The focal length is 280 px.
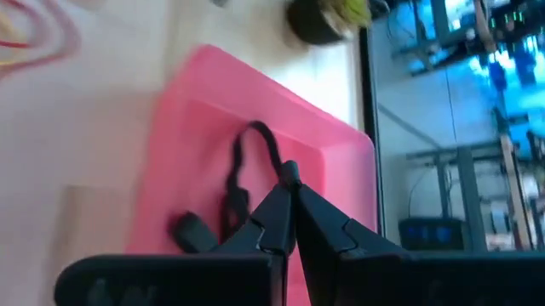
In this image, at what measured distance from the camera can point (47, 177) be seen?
171 mm

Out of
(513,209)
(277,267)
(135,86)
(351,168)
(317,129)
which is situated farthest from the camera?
(513,209)

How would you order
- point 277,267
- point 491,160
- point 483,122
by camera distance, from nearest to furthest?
point 277,267, point 491,160, point 483,122

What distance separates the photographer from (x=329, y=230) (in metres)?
0.070

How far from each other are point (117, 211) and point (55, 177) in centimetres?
4.3

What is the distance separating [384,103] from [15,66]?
9.358 ft

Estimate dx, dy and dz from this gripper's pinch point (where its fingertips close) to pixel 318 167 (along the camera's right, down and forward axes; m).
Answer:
(0.053, 0.003, 0.261)

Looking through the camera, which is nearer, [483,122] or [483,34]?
[483,34]

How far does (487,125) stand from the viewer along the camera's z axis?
3679 mm

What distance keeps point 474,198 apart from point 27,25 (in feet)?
9.623

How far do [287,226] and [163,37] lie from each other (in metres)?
0.230

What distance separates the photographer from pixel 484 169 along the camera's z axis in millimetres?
2644

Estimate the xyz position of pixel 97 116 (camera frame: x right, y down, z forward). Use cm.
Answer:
(-12.3, -2.5, 19.6)

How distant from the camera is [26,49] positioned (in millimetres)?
174

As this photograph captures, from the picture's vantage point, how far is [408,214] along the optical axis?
2636 mm

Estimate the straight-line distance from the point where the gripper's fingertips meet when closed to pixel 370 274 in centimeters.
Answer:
6.1

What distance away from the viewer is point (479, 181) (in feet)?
8.715

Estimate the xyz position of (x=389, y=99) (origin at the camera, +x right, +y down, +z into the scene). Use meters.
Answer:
(1.203, -0.533, 2.812)

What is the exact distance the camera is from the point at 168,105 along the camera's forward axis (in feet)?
0.769

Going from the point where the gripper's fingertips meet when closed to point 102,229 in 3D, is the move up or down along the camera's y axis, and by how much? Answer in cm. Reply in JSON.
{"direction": "down", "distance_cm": 3.4}

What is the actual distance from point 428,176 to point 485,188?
1.683 ft

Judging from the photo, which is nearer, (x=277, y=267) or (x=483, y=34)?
(x=277, y=267)

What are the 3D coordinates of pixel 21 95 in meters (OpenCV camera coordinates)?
(-0.153, -0.034, 0.169)

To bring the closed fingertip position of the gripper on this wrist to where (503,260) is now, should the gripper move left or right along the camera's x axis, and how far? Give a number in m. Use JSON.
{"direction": "right", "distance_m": 0.020}

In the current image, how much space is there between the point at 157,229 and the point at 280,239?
17.7cm

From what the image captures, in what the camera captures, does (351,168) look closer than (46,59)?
No

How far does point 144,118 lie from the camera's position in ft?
0.720
